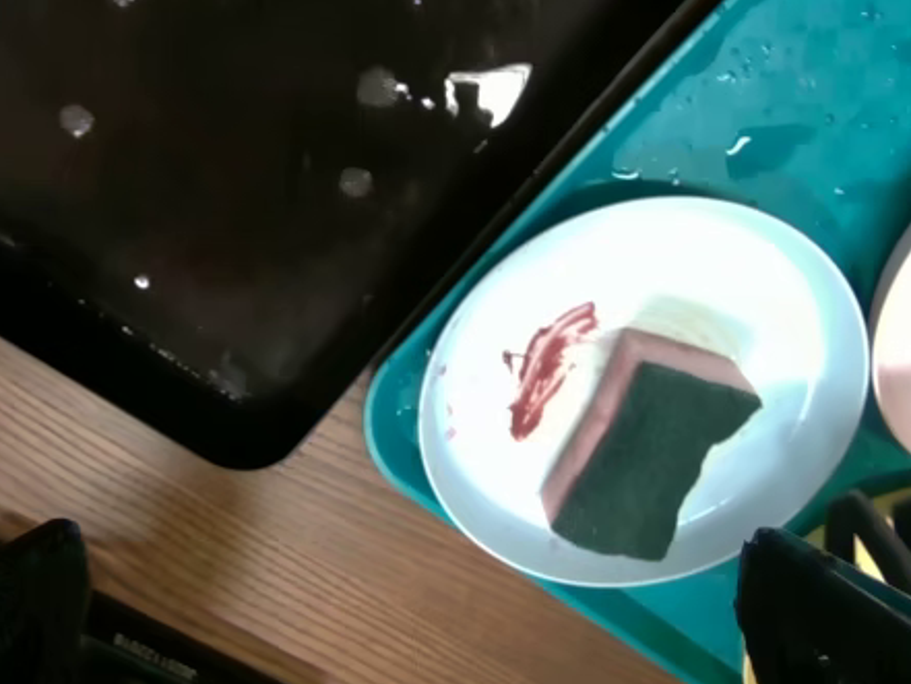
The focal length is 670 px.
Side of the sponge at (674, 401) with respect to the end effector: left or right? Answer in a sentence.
To bring the tool in line with the sponge at (674, 401), nudge it right.
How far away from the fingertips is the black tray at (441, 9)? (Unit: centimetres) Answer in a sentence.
Measured from the fingertips, the black tray at (441, 9) is 19.9 cm away.
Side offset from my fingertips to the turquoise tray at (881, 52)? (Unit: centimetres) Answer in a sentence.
Relative to the jaws, the side-to-side position of the turquoise tray at (881, 52) is 17.2 cm right.
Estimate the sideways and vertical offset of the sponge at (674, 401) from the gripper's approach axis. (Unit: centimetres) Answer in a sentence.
To center the sponge at (674, 401) on the tool axis, the gripper moves 10.4 cm right and 7.4 cm down.
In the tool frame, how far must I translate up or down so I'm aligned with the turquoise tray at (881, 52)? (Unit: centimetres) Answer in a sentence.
For the arm to point straight at the turquoise tray at (881, 52), its up/down shift in the tool frame is 5.3 cm up.
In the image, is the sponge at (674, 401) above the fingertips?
Yes.
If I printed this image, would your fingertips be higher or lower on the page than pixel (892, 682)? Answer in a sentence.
The fingertips are higher in the image.
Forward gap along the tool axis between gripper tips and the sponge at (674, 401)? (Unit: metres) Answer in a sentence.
Counting only the direction the gripper points, the sponge at (674, 401) is ahead of the jaw tips by 0.153 m.
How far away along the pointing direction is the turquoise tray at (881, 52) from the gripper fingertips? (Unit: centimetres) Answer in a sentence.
Only counting the approach direction, the turquoise tray at (881, 52) is forward of the fingertip plane by 19.2 cm.
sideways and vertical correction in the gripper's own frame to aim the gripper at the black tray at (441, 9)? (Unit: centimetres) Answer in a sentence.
To line the gripper up with the black tray at (441, 9) in its own frame, it should move 1.0 cm right and 6.7 cm up.
